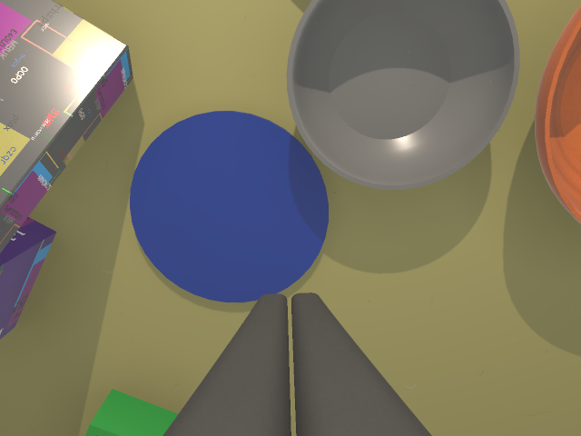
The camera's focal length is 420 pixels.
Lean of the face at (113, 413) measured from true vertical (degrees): 0
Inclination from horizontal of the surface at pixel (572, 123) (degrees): 0
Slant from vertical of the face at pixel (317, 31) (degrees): 37
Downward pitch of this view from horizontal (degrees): 72
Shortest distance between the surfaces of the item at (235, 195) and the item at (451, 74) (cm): 1.2
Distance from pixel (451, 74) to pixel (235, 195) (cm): 10.4
